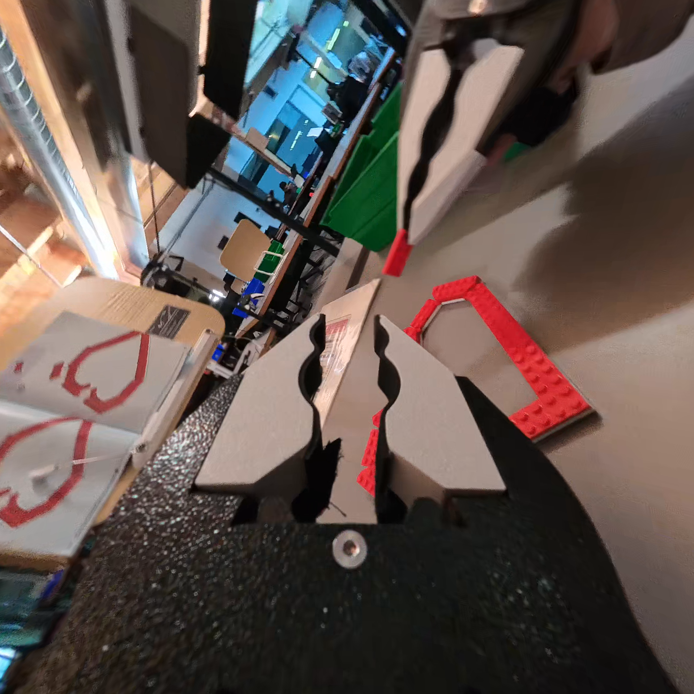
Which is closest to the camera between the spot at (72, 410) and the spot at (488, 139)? The spot at (488, 139)
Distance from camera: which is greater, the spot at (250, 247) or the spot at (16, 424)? The spot at (250, 247)
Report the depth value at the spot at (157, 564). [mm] 51 mm
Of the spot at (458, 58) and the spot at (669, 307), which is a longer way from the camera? The spot at (458, 58)
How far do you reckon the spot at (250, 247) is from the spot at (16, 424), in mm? 1734 mm
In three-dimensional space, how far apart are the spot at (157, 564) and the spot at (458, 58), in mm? 252 mm
